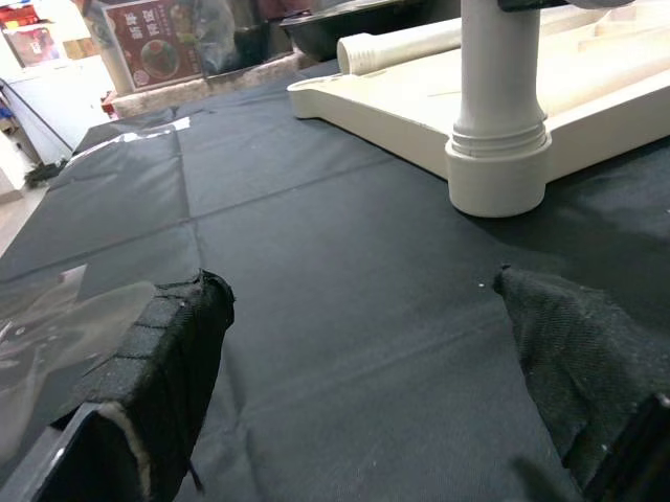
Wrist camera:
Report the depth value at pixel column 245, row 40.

Approximately 110.2 cm.

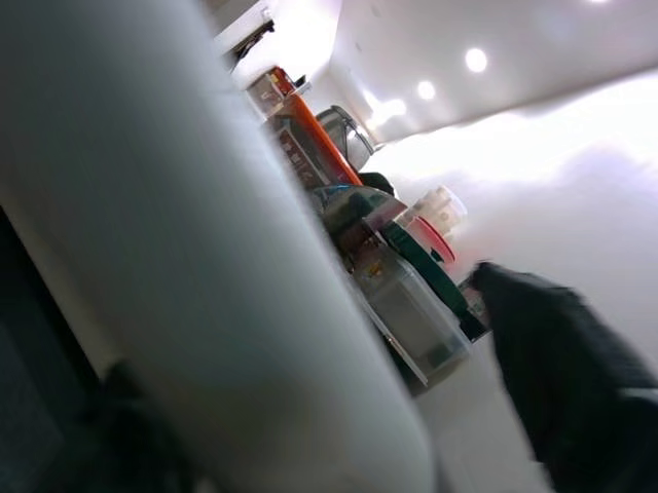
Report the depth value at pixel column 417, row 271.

Approximately 101.8 cm.

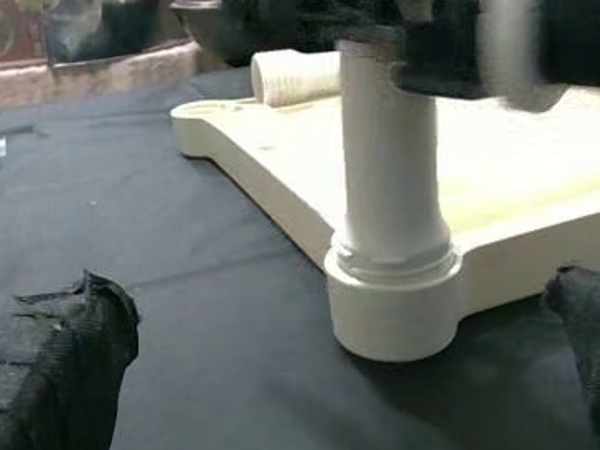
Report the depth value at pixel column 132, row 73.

Approximately 119.2 cm.

